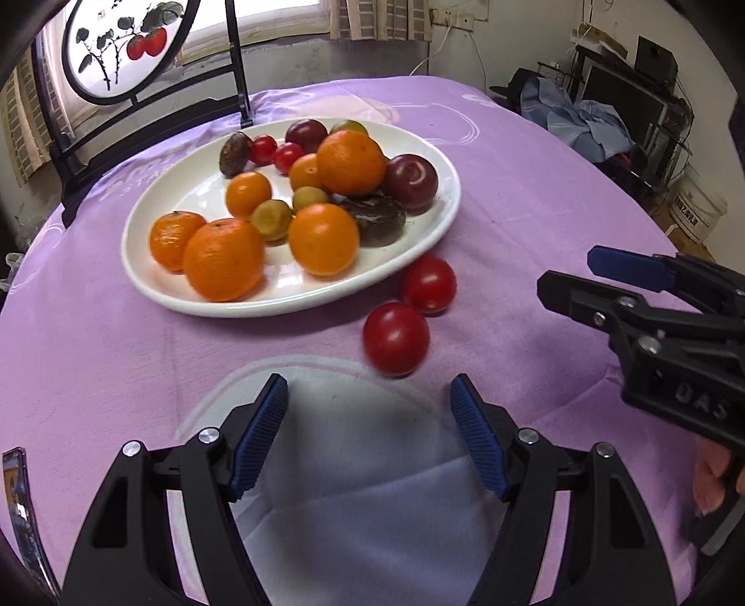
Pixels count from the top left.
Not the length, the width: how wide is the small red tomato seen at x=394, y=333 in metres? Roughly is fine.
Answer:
0.03 m
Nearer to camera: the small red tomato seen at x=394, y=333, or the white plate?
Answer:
The small red tomato
